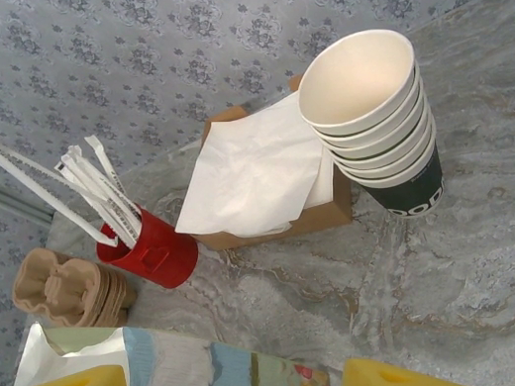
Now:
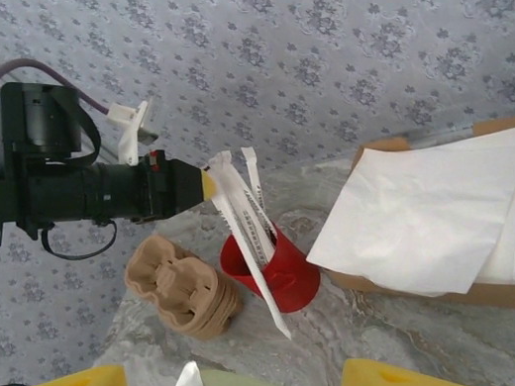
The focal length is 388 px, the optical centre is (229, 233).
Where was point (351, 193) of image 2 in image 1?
[204, 163]
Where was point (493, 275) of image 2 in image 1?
[317, 199]
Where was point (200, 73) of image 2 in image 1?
[43, 81]
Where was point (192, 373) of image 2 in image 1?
[40, 334]
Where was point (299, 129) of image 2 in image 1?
[155, 118]
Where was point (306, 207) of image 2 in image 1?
[177, 189]
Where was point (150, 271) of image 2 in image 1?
[39, 286]
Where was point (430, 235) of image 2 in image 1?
[271, 181]
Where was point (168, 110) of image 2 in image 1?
[24, 124]
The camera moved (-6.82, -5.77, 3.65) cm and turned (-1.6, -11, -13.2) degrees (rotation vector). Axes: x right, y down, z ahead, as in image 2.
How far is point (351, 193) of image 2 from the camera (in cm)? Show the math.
Same point in image 1: (204, 163)
Lens distortion: small
With the camera's turn undone = (204, 163) rotated by (1.6, 11, 13.2) degrees = (296, 156)
Parallax in x = 296 - 351 = -55 px
Pixels from centre = 296 - 229 = 67 px
Depth = (focal length * move right - pixels from centre * move ahead) / parallax = (388 * (-6.82) - 67 * 3.65) / (-55) = (-2646.16 - 244.55) / (-55) = -2890.71 / (-55) = 52.6 cm
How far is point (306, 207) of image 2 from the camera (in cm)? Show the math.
Same point in image 1: (177, 189)
Lens distortion: small
With the camera's turn undone = (177, 189) rotated by (1.6, 11, 13.2) degrees = (264, 176)
Parallax in x = 264 - 306 = -42 px
Pixels from centre = 264 - 229 = 35 px
Depth = (focal length * move right - pixels from centre * move ahead) / parallax = (388 * (-6.82) - 35 * 3.65) / (-42) = (-2646.16 - 127.75) / (-42) = -2773.91 / (-42) = 66.0 cm
